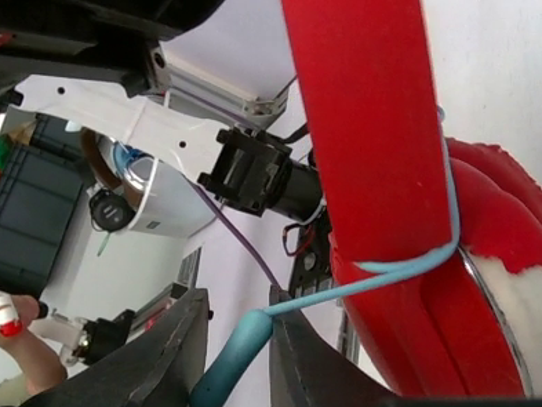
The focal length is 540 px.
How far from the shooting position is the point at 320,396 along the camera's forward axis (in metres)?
0.074

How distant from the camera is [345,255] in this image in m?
0.121

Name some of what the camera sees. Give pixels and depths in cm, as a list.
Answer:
- headband (357, 77): 10.0 cm

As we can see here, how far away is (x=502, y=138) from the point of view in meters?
0.409

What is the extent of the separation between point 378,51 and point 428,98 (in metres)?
0.013

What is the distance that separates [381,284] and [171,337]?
47mm

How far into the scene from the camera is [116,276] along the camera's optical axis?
239.0 cm

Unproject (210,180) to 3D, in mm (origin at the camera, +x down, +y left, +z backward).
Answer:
(-23, 61, -544)

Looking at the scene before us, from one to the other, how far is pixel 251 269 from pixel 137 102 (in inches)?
12.72

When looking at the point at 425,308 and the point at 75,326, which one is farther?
the point at 75,326

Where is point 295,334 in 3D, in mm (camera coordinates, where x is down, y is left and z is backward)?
(27, -5, -108)

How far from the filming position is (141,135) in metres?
0.525

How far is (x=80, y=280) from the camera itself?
2.341m

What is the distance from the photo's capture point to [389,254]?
11.7 centimetres

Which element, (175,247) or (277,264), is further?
(175,247)

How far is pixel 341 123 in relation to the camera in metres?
0.104

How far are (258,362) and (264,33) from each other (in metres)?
0.493

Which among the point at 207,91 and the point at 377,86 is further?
the point at 207,91
